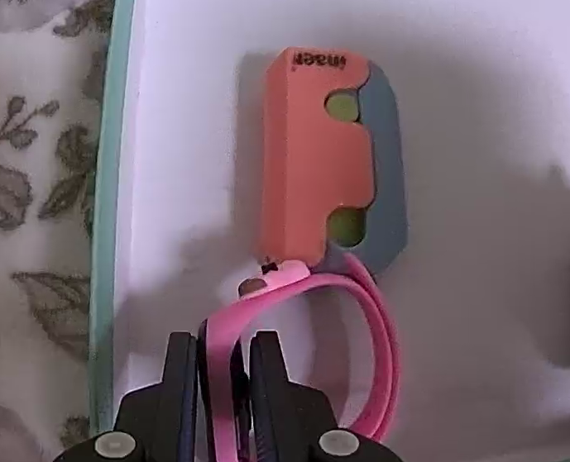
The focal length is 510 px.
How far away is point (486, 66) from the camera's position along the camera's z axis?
0.185 m

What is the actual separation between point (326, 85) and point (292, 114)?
0.049 feet

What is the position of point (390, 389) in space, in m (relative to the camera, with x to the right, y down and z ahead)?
(0.028, 0.041, 0.127)

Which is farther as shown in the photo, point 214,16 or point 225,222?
point 214,16

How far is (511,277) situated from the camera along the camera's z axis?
16.1cm

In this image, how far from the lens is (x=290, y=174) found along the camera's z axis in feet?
0.455

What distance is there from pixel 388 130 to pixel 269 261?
5.5 centimetres

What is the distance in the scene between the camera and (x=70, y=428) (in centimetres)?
13.2

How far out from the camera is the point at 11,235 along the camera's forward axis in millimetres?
147

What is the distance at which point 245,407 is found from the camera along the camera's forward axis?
4.51 inches

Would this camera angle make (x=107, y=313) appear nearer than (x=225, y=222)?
Yes

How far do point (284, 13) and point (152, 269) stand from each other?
10.7cm

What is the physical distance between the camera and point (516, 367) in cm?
15.2

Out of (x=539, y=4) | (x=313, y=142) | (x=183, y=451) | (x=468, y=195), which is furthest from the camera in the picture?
(x=539, y=4)

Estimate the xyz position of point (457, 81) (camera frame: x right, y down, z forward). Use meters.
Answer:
(0.067, -0.056, 0.181)

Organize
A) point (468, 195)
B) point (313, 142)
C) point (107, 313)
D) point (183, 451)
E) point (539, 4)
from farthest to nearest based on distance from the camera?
point (539, 4)
point (468, 195)
point (313, 142)
point (107, 313)
point (183, 451)

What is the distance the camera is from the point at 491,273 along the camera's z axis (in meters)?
0.160

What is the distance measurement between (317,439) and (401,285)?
0.083m

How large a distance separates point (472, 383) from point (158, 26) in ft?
0.540

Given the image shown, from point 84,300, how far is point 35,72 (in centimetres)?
8.8

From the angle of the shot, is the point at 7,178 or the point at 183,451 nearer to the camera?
the point at 183,451

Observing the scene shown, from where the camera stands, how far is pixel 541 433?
14.7 centimetres

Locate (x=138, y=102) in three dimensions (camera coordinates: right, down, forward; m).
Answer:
(-0.049, -0.043, 0.162)
